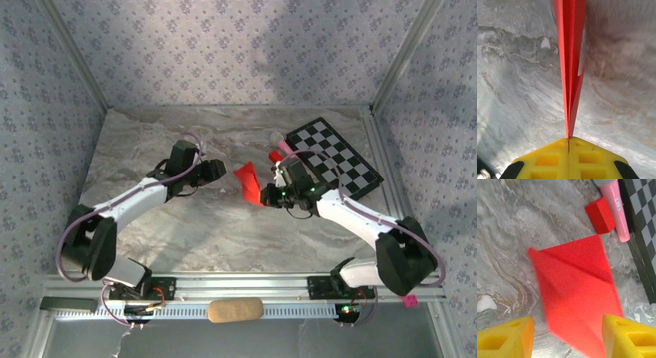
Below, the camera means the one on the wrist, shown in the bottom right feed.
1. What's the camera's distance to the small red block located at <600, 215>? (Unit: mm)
About 300 mm
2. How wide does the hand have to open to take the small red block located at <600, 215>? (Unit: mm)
About 41 mm
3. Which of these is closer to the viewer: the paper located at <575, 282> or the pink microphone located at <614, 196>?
The paper
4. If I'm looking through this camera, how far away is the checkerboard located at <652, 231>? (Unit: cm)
About 41.7 cm
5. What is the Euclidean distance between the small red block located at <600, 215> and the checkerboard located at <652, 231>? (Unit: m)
About 0.195 m
